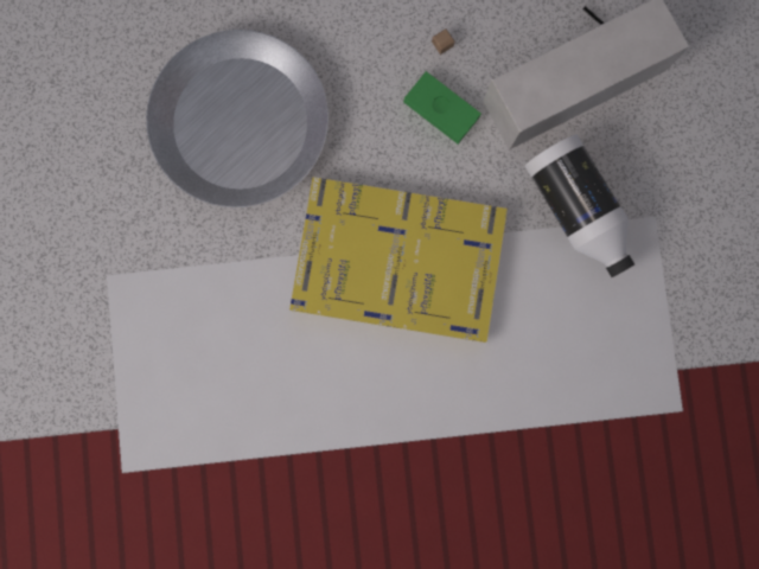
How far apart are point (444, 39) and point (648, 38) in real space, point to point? 23 centimetres
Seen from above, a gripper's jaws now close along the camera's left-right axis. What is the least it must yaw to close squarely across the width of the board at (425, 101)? 52 deg
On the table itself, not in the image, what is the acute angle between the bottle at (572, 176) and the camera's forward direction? 30 deg
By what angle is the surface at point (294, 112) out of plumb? 90 deg
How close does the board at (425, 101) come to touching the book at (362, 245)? 7 centimetres
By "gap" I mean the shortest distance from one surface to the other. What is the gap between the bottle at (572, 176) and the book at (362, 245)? 4 centimetres
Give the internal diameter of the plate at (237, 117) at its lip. 21 centimetres
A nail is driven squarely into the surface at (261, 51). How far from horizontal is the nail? 51 deg
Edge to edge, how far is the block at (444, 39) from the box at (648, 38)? 8 centimetres
